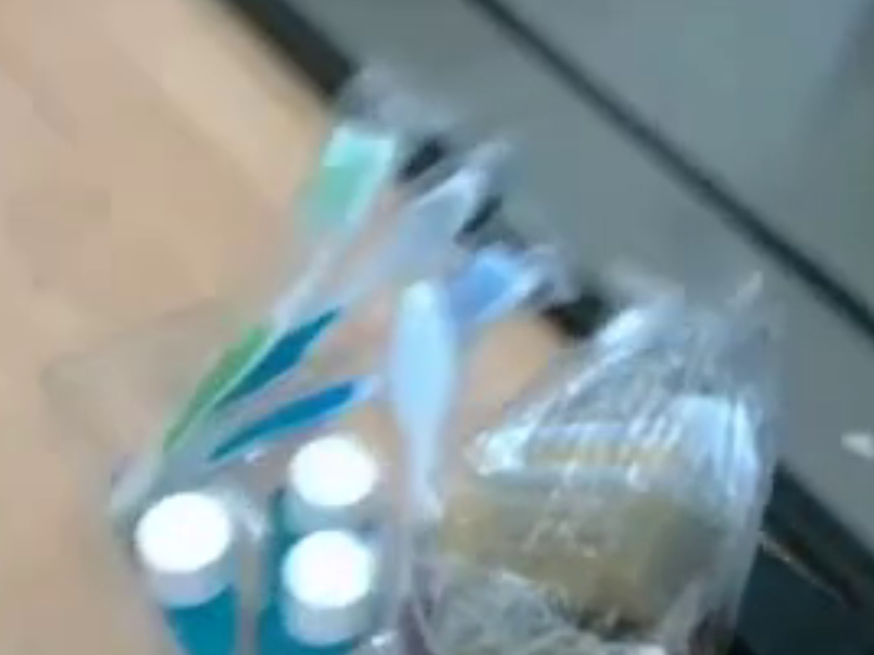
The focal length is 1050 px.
Do you know how wide the white cap at (327, 568) is? (Unit: cm) ~2.3 centimeters
